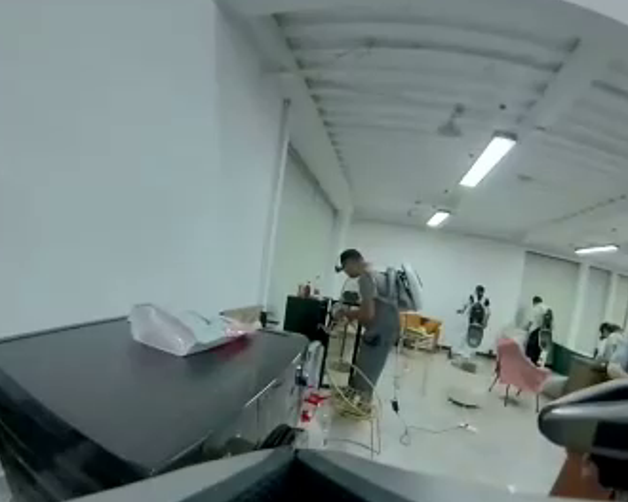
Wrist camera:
Q: Depth estimate for the spot at pixel (427, 92), please. I need it in mm. Use a full sentence.
A: The spot at pixel (427, 92) has a depth from the camera of 2314 millimetres.
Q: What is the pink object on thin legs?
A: A chair
Q: Taking the spot at pixel (103, 223) as the reference, how far behind it is the spot at pixel (219, 82) in depth, in mm? Use a full sentence.
A: From the viewpoint, the spot at pixel (219, 82) is farther than the spot at pixel (103, 223) by approximately 598 millimetres.
Q: Quick one: how much further out is the spot at pixel (377, 343) than the spot at (130, 392), in mm? Use a full sentence.
A: Relative to the camera, the spot at pixel (377, 343) is deeper than the spot at (130, 392) by 2098 millimetres.
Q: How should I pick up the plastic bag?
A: Gently, pinching a loose fold
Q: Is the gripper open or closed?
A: I can't tell, because the gripper's jaws aren't clearly visible.
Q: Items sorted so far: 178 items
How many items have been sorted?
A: 178 items
